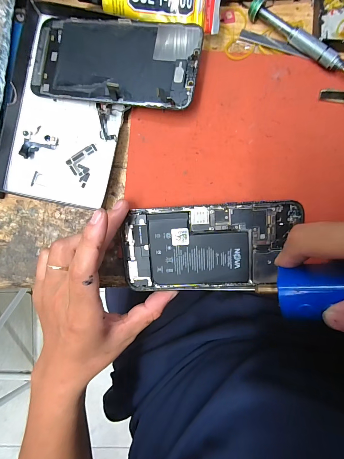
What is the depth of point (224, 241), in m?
0.22
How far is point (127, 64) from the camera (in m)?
0.22
